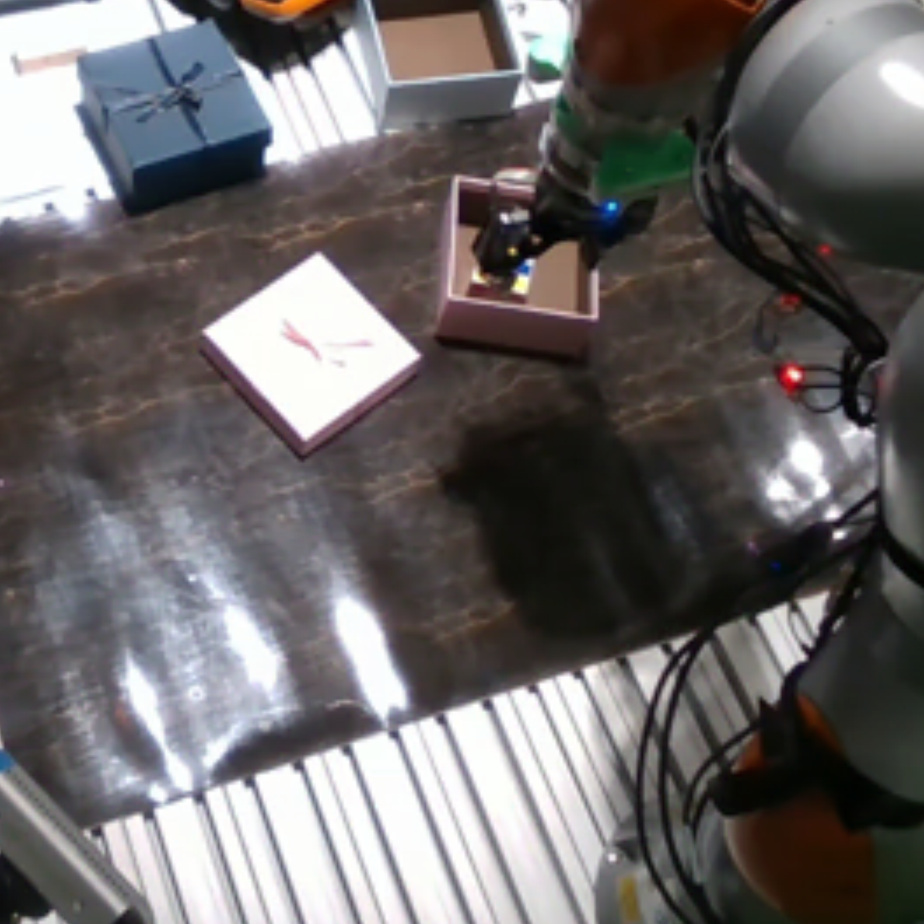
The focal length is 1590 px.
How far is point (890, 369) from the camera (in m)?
0.754
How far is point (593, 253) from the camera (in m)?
1.341
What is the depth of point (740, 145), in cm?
89.7
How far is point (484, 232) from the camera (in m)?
1.258
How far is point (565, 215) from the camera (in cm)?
121.1
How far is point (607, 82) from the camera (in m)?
1.061
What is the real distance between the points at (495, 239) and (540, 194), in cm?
5.1
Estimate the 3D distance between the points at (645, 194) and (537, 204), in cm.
9.5
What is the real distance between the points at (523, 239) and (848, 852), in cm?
54.8
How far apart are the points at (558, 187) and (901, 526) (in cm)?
46.6
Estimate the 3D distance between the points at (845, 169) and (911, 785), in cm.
34.6
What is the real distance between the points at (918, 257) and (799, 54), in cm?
12.7
